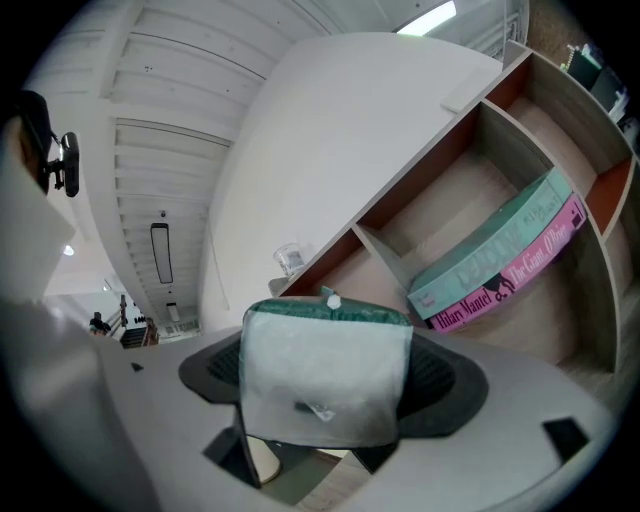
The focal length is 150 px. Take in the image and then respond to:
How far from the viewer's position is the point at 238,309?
1.003 meters

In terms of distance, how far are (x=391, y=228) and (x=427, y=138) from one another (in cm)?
24.5

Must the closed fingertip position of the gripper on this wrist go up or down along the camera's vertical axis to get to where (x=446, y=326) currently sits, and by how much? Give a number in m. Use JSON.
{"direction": "down", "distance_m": 0.033}

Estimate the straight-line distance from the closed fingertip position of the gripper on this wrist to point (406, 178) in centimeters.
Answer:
24.9

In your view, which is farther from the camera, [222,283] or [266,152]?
[222,283]

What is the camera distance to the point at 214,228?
1399mm

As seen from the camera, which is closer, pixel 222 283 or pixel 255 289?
pixel 255 289

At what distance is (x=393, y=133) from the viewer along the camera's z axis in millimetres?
311

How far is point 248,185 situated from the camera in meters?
0.828

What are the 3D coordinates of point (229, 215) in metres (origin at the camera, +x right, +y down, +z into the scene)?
(-0.727, -0.317, 1.055)

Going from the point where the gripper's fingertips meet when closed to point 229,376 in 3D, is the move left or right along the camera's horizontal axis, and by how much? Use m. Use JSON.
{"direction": "left", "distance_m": 0.038}

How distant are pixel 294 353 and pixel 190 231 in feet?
8.334

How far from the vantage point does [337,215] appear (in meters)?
0.437

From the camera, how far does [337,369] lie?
0.063m

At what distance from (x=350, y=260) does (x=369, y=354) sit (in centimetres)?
35.1

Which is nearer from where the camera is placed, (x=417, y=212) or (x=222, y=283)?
(x=417, y=212)

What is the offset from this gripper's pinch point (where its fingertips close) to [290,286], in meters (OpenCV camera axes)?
(-0.075, 0.026, 0.273)

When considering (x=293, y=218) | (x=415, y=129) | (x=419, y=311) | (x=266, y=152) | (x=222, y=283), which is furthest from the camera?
(x=222, y=283)

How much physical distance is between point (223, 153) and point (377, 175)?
1.714 meters

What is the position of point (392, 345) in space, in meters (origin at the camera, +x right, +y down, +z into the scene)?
(0.036, 0.046, 0.067)

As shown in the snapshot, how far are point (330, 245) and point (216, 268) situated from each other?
1.538 meters

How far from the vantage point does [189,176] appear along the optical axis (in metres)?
1.210

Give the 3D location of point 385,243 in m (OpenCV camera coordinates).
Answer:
(0.132, -0.026, 0.300)

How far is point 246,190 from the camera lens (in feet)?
2.775

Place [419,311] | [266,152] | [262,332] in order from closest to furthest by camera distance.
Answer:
1. [262,332]
2. [419,311]
3. [266,152]

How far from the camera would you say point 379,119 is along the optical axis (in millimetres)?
328

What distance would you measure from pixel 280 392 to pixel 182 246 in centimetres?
278.5
